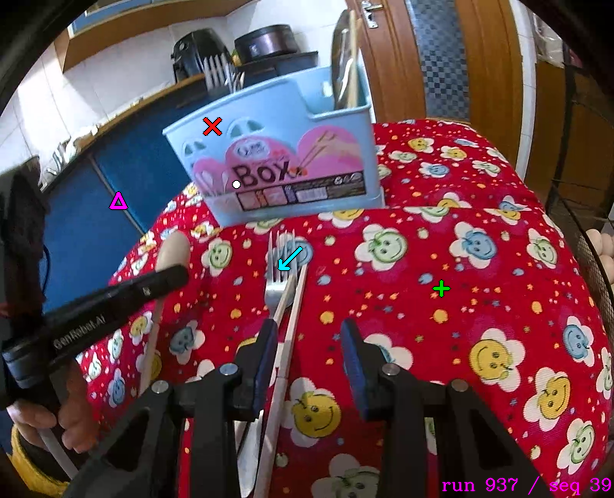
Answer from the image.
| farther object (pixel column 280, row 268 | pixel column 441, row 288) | Pixel column 280, row 268. |
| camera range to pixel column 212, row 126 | 159 millimetres. |
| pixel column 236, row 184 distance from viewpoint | 204 millimetres. |
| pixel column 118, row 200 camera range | 461 millimetres. |
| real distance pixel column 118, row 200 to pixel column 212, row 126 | 527 millimetres. |
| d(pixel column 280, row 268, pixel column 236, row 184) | 92 millimetres. |
